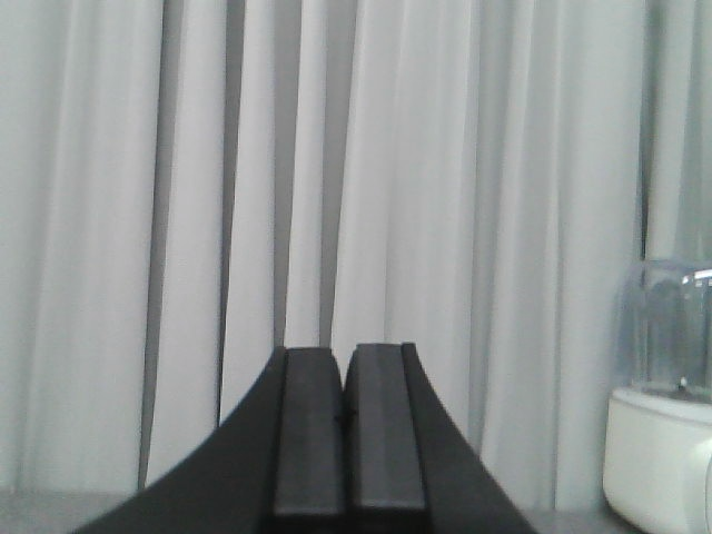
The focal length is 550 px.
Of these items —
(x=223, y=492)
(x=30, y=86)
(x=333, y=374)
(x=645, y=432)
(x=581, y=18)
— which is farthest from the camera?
(x=581, y=18)

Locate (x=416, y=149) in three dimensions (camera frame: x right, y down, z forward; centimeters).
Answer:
(11.3, -14.6, 84.7)

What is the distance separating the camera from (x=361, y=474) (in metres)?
0.07

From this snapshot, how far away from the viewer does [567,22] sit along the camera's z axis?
853mm

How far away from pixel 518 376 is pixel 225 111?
59.0 cm

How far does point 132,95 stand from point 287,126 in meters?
0.22

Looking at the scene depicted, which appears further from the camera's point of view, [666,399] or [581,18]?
[581,18]

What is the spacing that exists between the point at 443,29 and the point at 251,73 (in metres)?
0.29

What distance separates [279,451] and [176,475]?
1.4 centimetres

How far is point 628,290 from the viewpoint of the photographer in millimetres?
813

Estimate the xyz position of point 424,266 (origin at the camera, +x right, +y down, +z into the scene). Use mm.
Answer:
(124, 34, 837)

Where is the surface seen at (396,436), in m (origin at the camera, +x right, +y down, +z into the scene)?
(0.008, 0.028, 0.081)

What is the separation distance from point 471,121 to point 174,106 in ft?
1.45

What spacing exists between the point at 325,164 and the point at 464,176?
20.8 cm

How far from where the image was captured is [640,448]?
0.73 meters

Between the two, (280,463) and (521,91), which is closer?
(280,463)

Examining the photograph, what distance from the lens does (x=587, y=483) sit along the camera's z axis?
0.82 meters

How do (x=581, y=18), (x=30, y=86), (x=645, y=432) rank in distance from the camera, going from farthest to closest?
(x=581, y=18), (x=30, y=86), (x=645, y=432)

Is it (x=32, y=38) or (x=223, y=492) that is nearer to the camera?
(x=223, y=492)

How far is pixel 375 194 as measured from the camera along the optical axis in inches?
31.93

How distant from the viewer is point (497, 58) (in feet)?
2.79

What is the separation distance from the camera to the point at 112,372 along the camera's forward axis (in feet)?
2.51

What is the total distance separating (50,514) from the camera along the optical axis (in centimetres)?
65.2
